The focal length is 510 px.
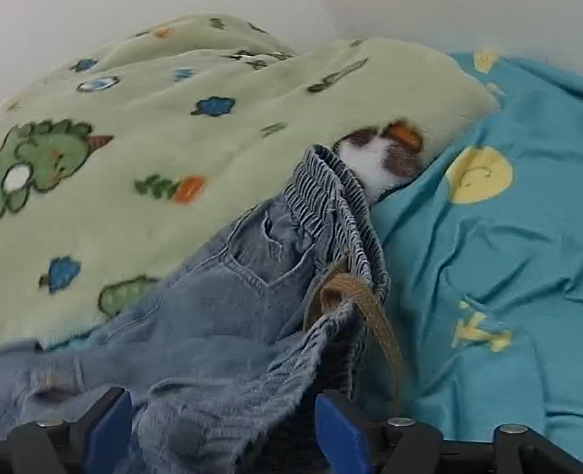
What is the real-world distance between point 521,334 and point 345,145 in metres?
0.252

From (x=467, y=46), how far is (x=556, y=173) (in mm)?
452

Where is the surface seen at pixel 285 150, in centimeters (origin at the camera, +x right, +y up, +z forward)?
(-0.5, 8.2, 48.4)

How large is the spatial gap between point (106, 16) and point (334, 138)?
0.786 m

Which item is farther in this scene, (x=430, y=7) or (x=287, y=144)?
(x=430, y=7)

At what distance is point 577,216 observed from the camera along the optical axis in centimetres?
30.7

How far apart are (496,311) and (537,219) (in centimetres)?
9.1

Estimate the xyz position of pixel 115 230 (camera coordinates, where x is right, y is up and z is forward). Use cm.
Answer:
(-18.3, 0.9, 51.5)

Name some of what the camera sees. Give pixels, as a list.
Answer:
- tan strap (376, 321)

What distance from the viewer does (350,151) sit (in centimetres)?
45.4

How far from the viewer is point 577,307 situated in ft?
0.847

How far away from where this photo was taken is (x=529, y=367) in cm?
23.9

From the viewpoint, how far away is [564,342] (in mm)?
244

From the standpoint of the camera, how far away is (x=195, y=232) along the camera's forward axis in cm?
48.6

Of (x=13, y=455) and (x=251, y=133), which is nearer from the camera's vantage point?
(x=13, y=455)

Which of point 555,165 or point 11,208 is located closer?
point 555,165

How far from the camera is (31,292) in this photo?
512 millimetres

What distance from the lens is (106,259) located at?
498mm
